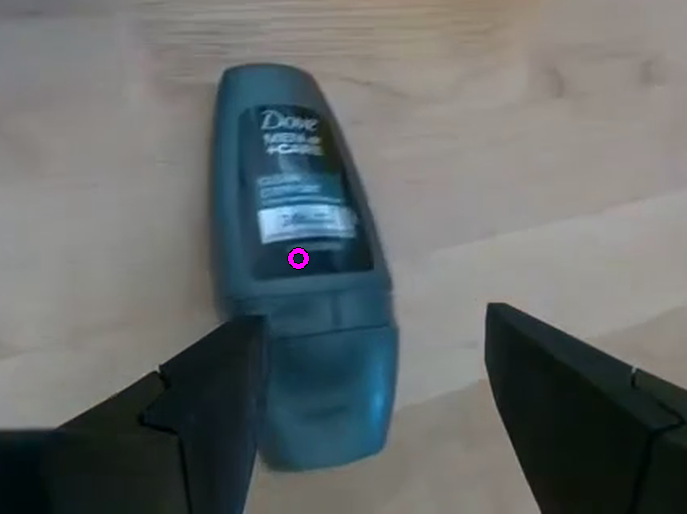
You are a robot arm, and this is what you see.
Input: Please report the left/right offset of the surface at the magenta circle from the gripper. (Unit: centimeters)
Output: left 1.7 cm
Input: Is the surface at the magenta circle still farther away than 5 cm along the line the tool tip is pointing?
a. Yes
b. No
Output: b
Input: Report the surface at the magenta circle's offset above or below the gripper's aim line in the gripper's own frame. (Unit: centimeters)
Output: up 0.6 cm
